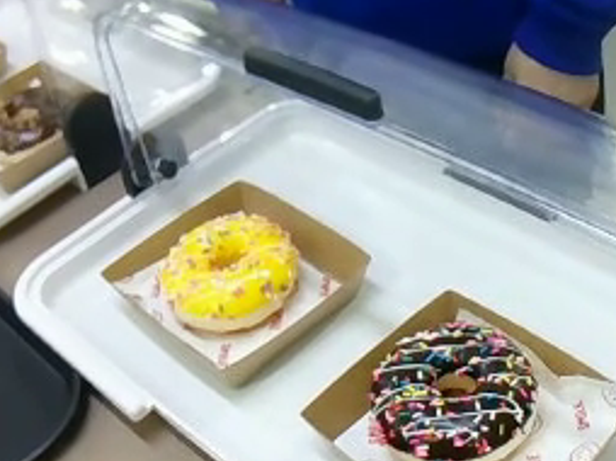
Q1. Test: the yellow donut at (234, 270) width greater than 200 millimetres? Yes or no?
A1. No.

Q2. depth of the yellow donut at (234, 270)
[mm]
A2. 571 millimetres.

